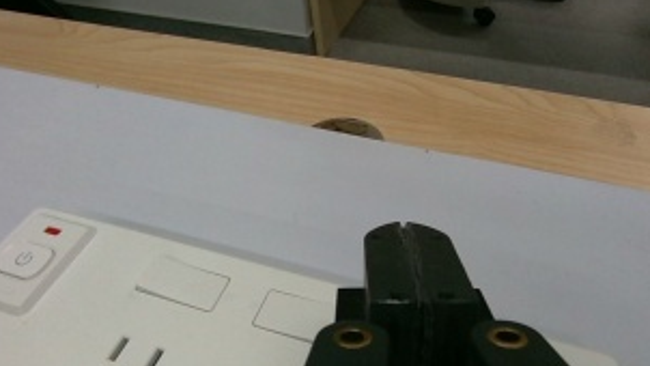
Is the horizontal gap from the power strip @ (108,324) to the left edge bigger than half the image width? no
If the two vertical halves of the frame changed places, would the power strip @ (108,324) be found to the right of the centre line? yes
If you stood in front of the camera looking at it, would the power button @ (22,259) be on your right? yes
